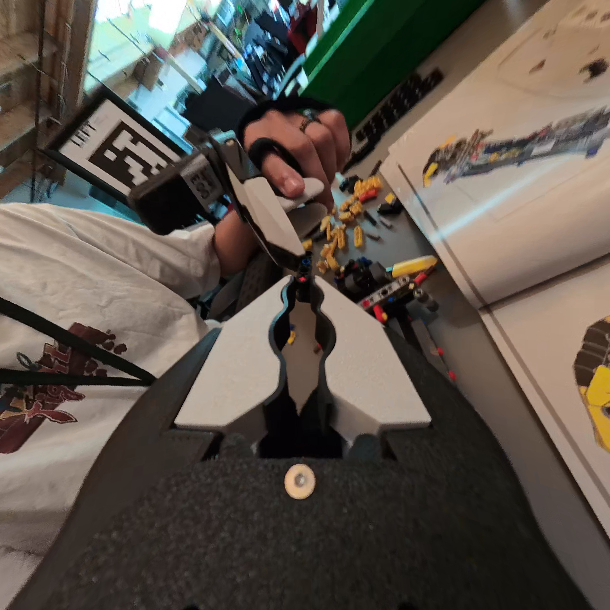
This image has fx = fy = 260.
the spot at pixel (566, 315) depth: 12.9 centimeters.
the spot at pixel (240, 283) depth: 55.7 centimeters.
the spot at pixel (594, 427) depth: 10.7 centimeters.
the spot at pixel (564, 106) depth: 17.2 centimeters.
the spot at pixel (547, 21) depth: 22.9 centimeters.
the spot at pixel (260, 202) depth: 16.3 centimeters.
